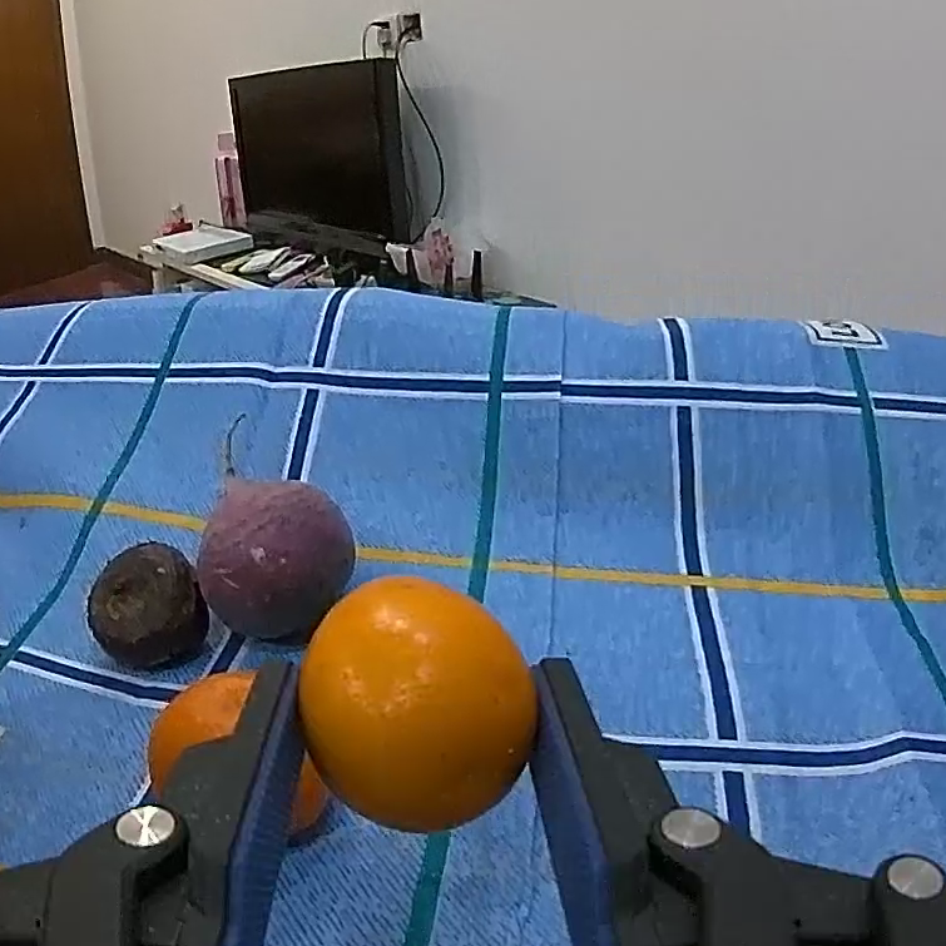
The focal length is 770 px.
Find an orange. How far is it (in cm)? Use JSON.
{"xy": [417, 707], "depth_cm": 9.9}
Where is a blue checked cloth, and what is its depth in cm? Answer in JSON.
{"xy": [752, 520], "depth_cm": 26.6}
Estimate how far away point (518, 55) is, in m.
1.40
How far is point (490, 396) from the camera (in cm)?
30.6
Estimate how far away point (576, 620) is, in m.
0.24
